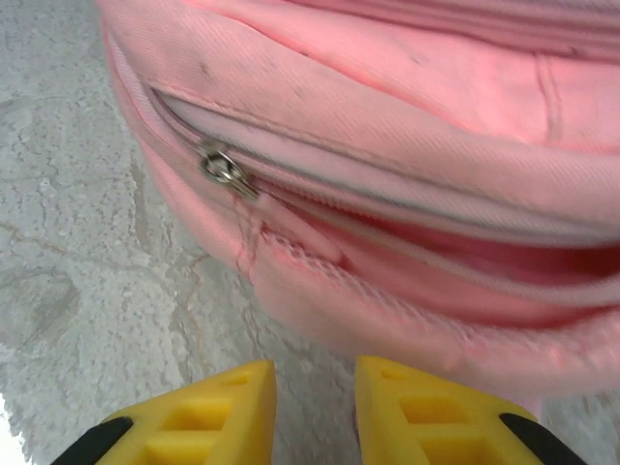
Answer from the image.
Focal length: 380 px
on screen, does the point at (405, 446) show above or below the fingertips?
below

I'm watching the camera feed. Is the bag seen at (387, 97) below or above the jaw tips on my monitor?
above

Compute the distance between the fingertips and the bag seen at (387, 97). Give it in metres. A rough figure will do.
0.07

